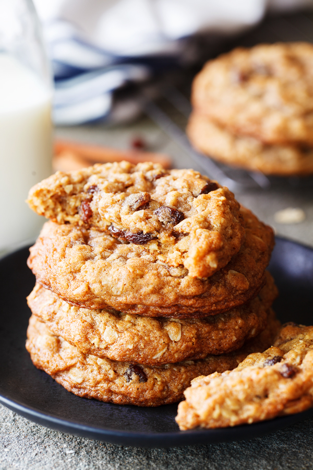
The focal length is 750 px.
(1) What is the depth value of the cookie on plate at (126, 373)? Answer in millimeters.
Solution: 249
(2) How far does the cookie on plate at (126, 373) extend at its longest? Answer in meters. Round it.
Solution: 0.08
